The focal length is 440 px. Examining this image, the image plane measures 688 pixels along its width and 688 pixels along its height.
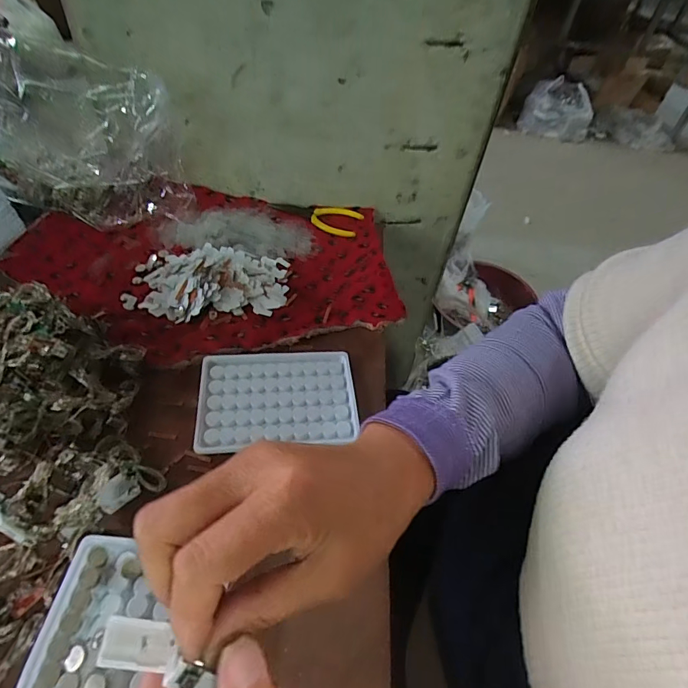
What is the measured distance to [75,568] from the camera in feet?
0.884

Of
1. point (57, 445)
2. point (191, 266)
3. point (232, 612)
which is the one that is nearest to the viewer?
point (232, 612)

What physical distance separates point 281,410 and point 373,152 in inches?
13.50

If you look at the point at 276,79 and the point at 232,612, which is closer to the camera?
the point at 232,612

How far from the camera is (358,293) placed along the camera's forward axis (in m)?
0.472

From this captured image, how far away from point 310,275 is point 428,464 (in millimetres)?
298

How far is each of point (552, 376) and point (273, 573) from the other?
0.240 metres

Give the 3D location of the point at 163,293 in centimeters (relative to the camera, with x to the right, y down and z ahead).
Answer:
(-17.9, -5.0, 43.8)

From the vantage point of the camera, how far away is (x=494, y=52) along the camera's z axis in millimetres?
494

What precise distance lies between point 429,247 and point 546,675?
527 millimetres

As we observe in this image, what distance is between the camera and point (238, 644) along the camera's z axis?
0.591 feet

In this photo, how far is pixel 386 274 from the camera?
508 millimetres

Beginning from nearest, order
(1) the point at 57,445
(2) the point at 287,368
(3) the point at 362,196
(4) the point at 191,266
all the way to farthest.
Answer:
(1) the point at 57,445
(2) the point at 287,368
(4) the point at 191,266
(3) the point at 362,196

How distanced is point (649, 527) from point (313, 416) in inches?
9.31

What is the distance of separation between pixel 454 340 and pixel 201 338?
1.028m

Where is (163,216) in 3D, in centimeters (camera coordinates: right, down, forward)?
(-21.4, -15.0, 52.1)

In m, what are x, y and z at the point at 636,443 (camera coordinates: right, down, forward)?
(0.144, 0.049, 0.217)

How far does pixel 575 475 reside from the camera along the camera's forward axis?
0.244 meters

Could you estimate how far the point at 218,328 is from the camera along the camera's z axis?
1.390 ft

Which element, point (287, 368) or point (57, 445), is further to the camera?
point (287, 368)

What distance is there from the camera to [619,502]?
21.2cm

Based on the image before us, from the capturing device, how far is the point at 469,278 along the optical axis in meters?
1.600
